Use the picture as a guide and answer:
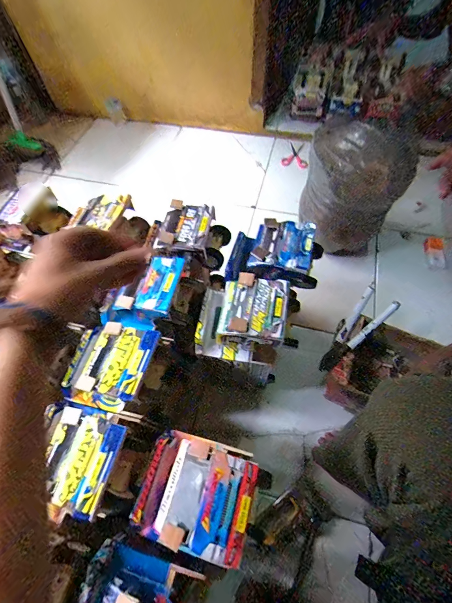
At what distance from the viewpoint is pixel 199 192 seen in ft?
3.451

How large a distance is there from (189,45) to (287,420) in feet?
3.889

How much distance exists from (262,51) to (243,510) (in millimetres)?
1146

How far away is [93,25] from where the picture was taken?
954 millimetres

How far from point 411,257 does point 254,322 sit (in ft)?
2.155

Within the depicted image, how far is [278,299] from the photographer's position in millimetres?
452

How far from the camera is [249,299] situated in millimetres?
464

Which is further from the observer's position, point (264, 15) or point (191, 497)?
point (264, 15)

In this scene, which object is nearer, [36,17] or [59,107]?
[36,17]

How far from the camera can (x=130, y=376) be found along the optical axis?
40.1 cm

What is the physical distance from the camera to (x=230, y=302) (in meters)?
0.472

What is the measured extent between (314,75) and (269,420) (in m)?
1.071

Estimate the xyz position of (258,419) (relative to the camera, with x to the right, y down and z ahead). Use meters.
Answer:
(0.077, 0.277, 0.688)

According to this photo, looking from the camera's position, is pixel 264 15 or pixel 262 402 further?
pixel 264 15

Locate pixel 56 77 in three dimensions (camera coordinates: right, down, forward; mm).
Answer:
(-625, -827, 1081)

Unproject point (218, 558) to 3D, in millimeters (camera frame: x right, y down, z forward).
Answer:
(-8, 271, 309)

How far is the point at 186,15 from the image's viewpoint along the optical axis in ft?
2.944

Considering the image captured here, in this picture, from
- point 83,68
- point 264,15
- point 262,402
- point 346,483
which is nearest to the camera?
point 346,483

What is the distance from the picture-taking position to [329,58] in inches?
36.42

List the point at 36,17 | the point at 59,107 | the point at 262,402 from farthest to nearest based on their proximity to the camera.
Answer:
the point at 59,107, the point at 36,17, the point at 262,402

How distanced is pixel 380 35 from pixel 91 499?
1307mm

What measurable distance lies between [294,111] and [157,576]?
1306 mm

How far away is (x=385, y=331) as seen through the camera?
619mm
